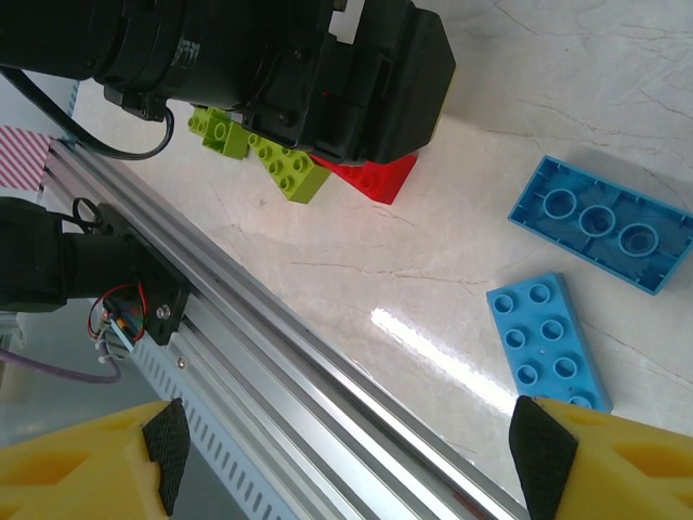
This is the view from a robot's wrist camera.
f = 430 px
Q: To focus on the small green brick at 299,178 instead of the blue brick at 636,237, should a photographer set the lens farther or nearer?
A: farther
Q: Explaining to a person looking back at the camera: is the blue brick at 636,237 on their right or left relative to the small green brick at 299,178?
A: left
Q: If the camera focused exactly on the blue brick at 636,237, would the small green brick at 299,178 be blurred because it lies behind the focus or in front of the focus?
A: behind the focus
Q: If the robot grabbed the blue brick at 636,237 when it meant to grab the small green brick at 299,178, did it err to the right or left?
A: right
